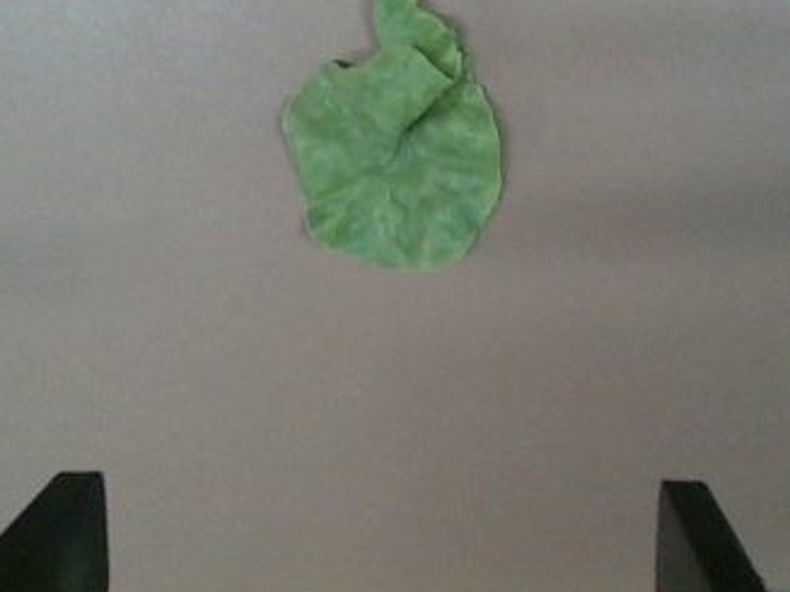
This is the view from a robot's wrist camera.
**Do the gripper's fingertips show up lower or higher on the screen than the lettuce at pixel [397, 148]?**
The gripper's fingertips are lower in the photo.

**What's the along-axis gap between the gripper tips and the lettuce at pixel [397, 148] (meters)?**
0.300 meters ahead.

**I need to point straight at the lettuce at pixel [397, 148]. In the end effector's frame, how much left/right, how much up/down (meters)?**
The gripper should go 0.012 meters to the left and 0.048 meters up.

